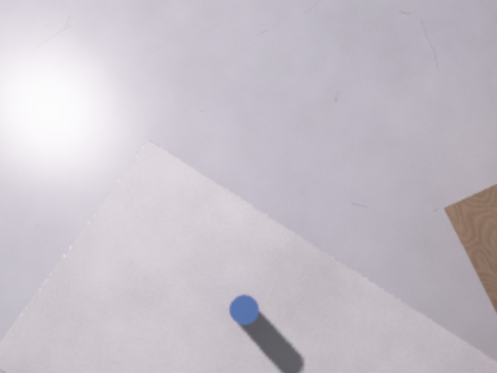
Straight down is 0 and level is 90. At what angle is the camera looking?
13 deg
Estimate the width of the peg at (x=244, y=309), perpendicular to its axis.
1 cm
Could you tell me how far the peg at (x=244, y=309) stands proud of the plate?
3 cm
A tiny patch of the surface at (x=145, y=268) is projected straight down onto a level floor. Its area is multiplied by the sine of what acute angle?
90 deg
